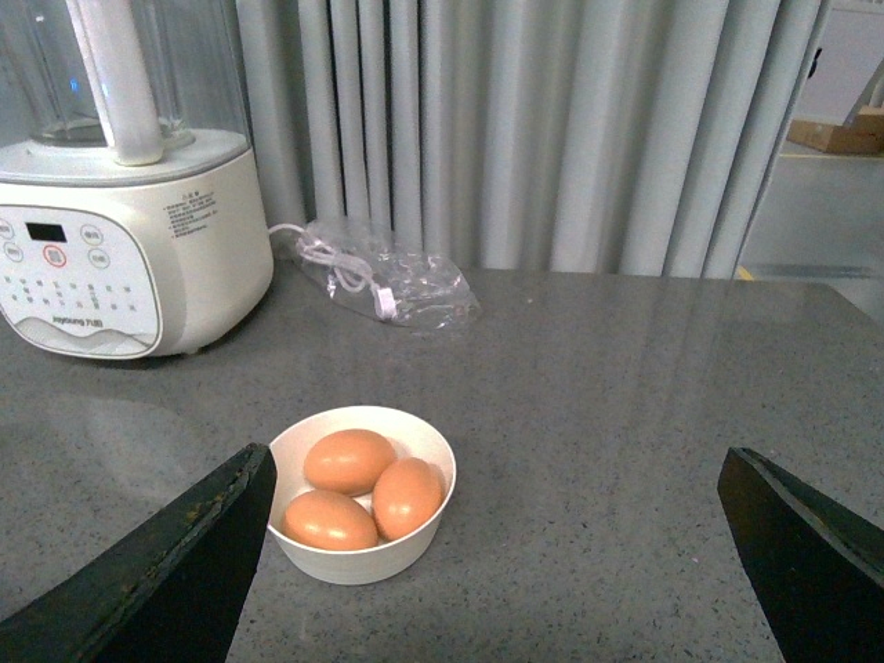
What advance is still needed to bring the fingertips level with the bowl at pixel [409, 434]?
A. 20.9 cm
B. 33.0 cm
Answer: A
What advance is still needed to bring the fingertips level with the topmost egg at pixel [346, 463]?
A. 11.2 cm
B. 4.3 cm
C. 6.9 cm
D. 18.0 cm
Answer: D
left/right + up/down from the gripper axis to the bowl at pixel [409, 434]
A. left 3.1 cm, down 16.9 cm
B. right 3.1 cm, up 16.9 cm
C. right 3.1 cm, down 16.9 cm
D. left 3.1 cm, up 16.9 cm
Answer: A
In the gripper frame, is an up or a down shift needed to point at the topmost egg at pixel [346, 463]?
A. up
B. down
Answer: B
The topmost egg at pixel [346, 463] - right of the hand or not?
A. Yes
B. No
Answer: B
